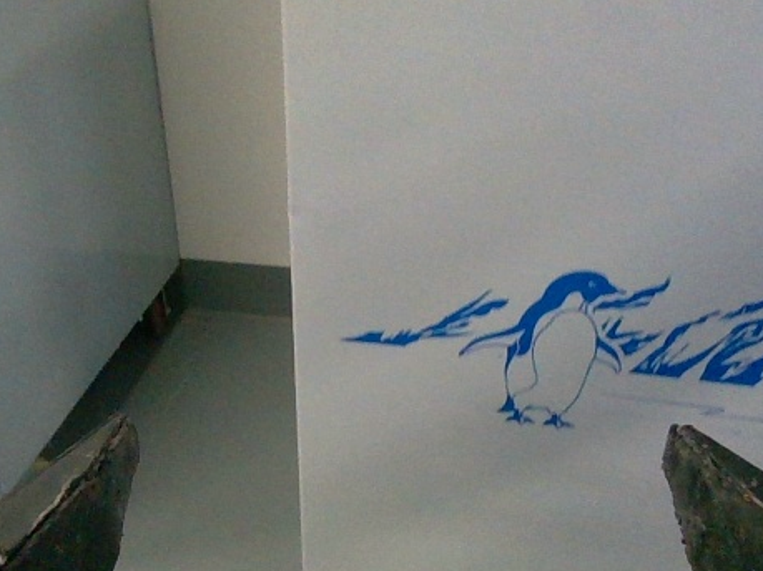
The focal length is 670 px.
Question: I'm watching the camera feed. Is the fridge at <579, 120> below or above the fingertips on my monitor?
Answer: Above

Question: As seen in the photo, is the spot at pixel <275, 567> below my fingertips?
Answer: Yes

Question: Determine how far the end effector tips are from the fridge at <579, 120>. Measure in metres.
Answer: About 0.293 m

